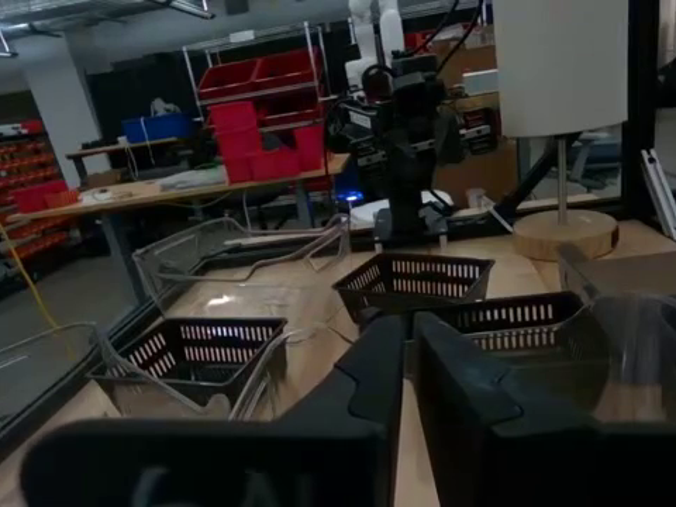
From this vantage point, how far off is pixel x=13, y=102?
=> 4.87m
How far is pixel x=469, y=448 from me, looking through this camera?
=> 0.07m
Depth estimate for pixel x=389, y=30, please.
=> 2.16m
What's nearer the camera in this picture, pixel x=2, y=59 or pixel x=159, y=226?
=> Pixel x=159, y=226
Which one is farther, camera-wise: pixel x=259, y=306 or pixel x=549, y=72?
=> Pixel x=259, y=306
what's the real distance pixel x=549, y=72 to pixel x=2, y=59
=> 5.83m
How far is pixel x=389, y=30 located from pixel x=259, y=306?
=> 1.92m
